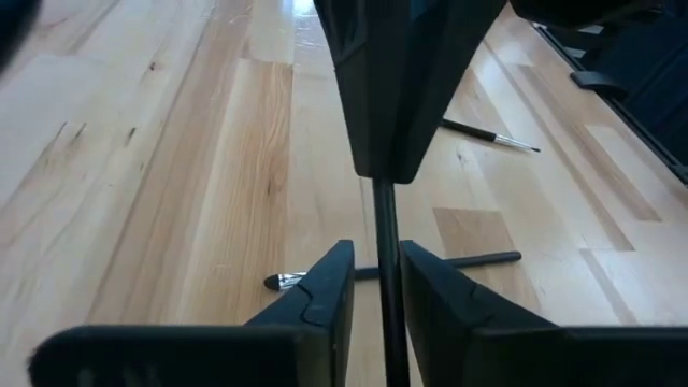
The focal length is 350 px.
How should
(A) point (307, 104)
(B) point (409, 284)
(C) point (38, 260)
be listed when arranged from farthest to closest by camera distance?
(A) point (307, 104)
(C) point (38, 260)
(B) point (409, 284)

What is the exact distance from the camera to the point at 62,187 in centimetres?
17.4

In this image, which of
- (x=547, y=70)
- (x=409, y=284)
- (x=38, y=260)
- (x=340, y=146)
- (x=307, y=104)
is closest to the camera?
(x=409, y=284)

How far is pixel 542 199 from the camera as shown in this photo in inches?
9.28

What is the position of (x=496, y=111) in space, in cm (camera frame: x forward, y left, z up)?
(30.0, -13.0, 7.4)

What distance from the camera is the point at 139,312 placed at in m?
0.143

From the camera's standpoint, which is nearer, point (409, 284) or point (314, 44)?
point (409, 284)

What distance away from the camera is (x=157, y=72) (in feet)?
0.815

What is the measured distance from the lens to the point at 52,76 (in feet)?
0.739

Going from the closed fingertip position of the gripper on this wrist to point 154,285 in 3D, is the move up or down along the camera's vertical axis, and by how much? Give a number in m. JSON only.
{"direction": "down", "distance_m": 0.020}

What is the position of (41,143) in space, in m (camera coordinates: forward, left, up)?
(0.189, 0.167, 0.029)

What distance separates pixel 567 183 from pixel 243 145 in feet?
0.752

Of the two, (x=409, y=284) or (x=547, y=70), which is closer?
(x=409, y=284)

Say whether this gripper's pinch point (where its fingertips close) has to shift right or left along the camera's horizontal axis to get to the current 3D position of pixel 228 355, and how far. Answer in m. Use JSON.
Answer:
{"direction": "left", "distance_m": 0.022}

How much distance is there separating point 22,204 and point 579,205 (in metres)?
0.324

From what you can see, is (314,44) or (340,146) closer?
(340,146)

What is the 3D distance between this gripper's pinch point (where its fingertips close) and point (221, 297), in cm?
8.2

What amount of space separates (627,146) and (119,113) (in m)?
0.399

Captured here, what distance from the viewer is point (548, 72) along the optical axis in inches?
14.77

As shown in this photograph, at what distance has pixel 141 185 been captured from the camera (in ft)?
0.601

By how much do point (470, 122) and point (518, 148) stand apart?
0.140ft

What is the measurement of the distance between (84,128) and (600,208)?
0.337 metres

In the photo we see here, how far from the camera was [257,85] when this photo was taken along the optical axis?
0.854 feet

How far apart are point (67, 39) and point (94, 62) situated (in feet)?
0.125

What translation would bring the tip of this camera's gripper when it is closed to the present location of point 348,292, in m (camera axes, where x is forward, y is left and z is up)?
(-0.030, 0.010, -0.003)

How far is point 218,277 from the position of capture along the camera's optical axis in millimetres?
158

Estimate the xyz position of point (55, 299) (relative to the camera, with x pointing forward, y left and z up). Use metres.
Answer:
(0.140, 0.118, -0.042)
